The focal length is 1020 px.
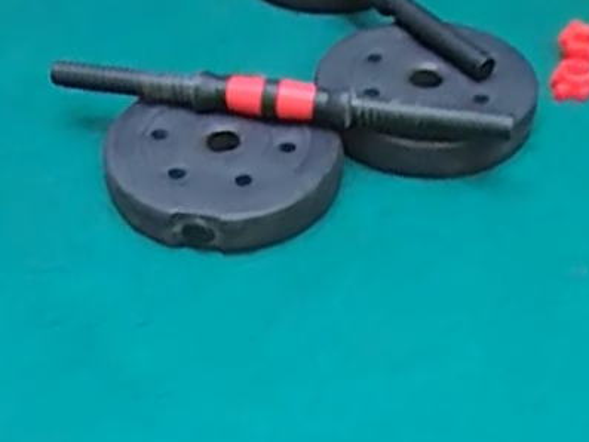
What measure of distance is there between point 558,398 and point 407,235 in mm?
189

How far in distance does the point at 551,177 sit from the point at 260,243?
0.267m

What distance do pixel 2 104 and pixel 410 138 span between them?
16.39 inches

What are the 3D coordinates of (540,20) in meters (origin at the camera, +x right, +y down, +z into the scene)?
(0.245, -0.200, 1.032)

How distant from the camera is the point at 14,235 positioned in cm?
81.3

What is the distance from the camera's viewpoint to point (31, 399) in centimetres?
69.4

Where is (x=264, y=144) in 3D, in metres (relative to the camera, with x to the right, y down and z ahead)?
(-0.025, -0.063, 0.849)

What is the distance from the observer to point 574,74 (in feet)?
3.187

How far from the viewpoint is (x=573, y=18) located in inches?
40.34

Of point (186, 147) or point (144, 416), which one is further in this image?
point (186, 147)

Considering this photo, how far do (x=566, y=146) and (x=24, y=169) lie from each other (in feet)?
1.581

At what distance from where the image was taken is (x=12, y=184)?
2.883 feet

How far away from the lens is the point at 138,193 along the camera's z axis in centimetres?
80.7

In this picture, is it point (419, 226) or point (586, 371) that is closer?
point (586, 371)

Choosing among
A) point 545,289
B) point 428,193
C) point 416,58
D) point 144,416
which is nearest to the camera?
point 144,416

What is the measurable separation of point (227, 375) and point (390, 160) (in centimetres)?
25.7

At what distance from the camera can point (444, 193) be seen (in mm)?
862

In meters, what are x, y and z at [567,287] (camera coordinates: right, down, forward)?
(0.208, 0.050, 0.788)

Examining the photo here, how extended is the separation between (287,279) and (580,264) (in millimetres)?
230

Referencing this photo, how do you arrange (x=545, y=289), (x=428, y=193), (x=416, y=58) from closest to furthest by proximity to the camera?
(x=545, y=289) < (x=428, y=193) < (x=416, y=58)

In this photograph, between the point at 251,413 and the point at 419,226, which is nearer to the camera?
the point at 251,413

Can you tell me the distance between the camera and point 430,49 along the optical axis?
3.139 feet

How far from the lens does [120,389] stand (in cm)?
70.2
